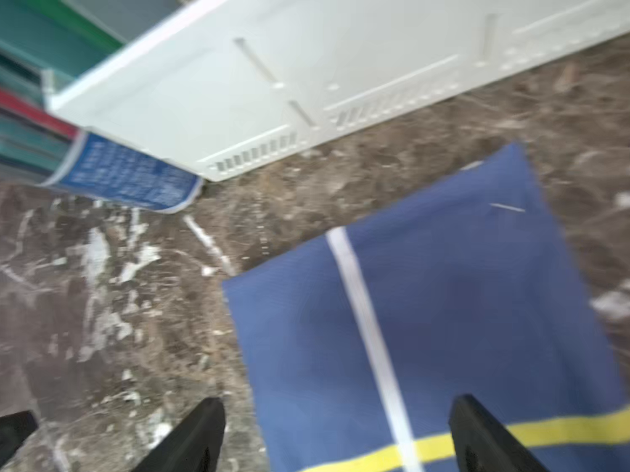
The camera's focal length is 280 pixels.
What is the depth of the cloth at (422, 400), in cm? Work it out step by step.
Physical size ≈ 16.9 cm
Opposite edges: (272, 468), (597, 322)
Apparent size = √((597 − 272)² + (468 − 322)²) = 356 px
Depth = focal length × physical size / apparent size = 280 × 16.9 / 356 = 13.3 cm
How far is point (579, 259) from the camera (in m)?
0.120
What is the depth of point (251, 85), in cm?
11.3
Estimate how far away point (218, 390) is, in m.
0.182
